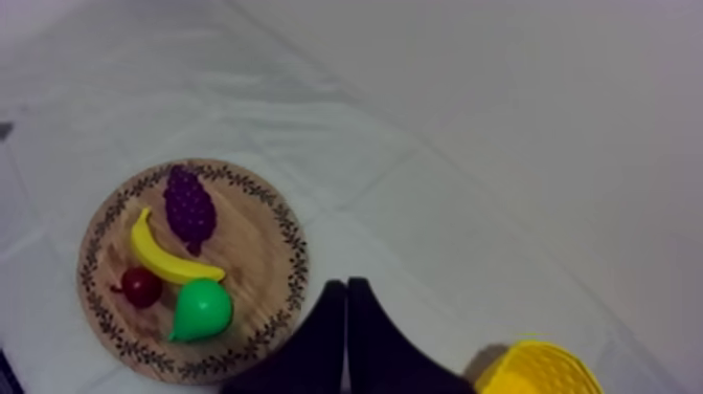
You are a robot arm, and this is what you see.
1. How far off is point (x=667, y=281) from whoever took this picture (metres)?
Around 0.471 m.
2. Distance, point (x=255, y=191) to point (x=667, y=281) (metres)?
Around 0.616 m.
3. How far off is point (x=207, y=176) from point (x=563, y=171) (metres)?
Around 0.500 m.
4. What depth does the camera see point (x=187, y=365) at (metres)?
Around 0.407 m.
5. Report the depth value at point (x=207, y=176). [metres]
Around 0.535 m.
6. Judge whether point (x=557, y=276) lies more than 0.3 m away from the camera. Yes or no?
Yes.
